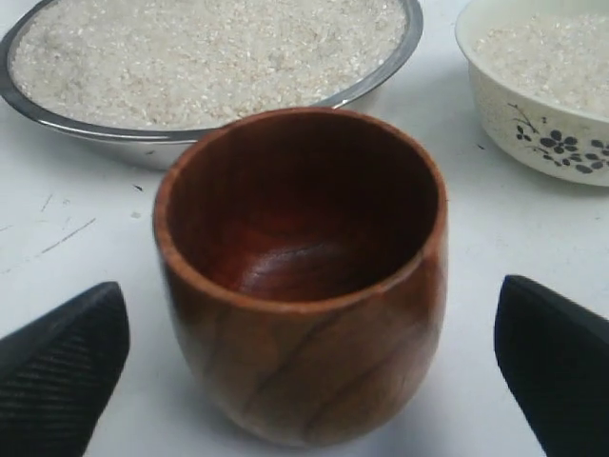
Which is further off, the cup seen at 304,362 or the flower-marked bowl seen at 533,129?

Between the cup seen at 304,362 and the flower-marked bowl seen at 533,129, the greater distance from the camera belongs to the flower-marked bowl.

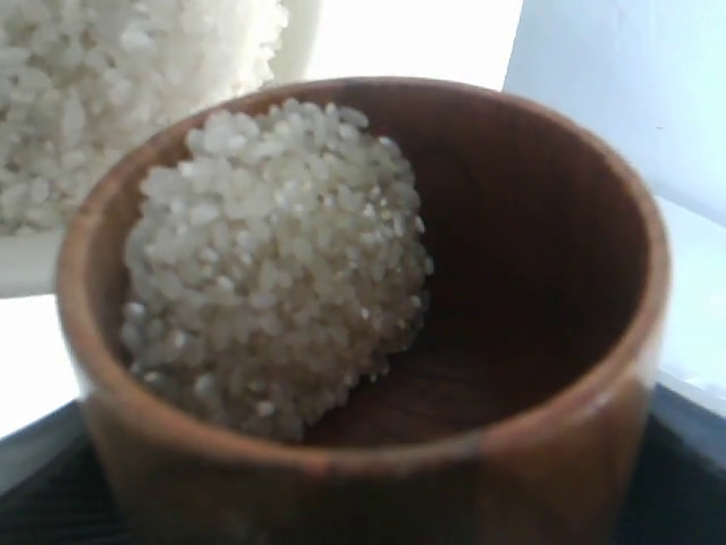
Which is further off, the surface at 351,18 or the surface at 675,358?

Between the surface at 351,18 and the surface at 675,358, the greater distance from the camera belongs to the surface at 675,358.

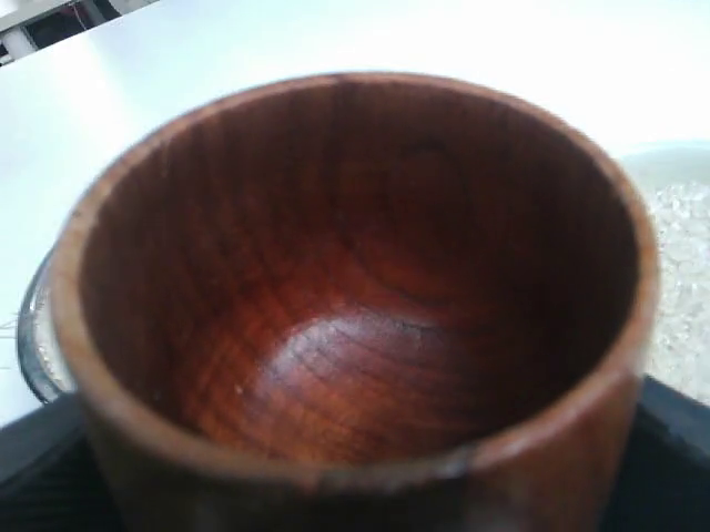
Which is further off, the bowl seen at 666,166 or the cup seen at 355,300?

Between the bowl seen at 666,166 and the cup seen at 355,300, the greater distance from the camera belongs to the bowl.

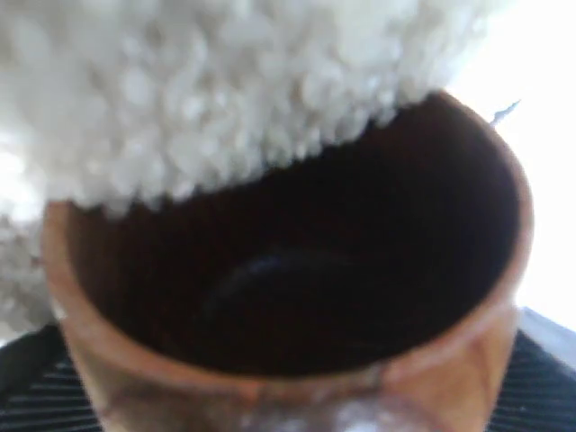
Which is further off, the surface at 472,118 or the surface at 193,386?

Between the surface at 472,118 and the surface at 193,386, the greater distance from the camera belongs to the surface at 472,118.

